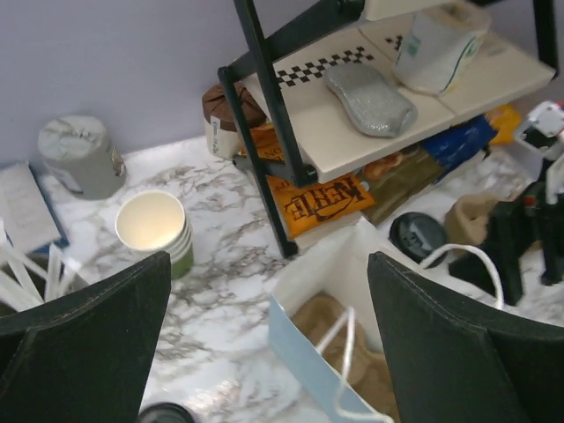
depth to the surface at (190, 265) = 54.8 centimetres
spatial distance the surface at (500, 282) to the surface at (104, 305) = 34.4 centimetres
the surface at (549, 217) / the surface at (341, 343) distance = 31.5 centimetres
viewer distance to the surface at (104, 305) = 9.3 centimetres
nearer the camera, the surface at (500, 282) or the surface at (102, 14) = the surface at (500, 282)
